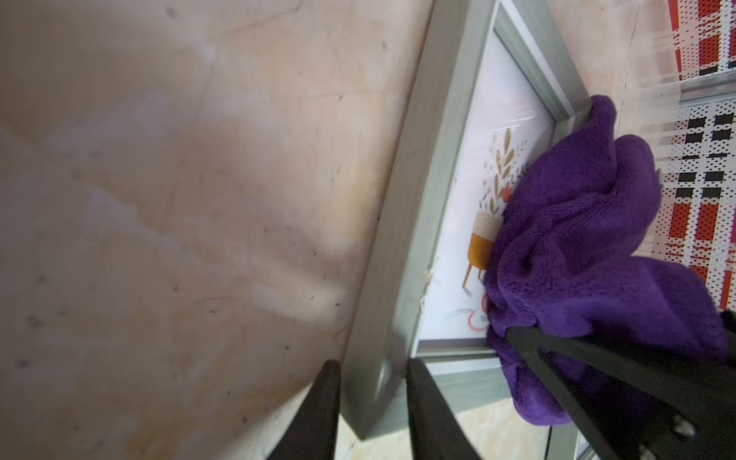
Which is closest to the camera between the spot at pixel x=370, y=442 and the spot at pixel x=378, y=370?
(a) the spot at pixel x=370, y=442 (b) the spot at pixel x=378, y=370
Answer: b
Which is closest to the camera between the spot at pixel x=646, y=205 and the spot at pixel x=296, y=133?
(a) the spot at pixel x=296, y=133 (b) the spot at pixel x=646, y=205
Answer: a
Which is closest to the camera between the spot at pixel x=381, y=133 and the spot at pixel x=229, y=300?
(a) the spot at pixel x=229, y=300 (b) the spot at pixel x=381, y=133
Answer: a
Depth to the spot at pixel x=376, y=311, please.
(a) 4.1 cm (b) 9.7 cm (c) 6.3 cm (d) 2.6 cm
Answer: b
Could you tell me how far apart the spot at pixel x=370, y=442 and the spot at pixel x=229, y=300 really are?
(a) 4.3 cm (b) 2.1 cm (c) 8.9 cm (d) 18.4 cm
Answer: c
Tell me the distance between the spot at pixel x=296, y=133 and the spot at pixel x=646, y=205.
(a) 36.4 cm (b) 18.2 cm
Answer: b
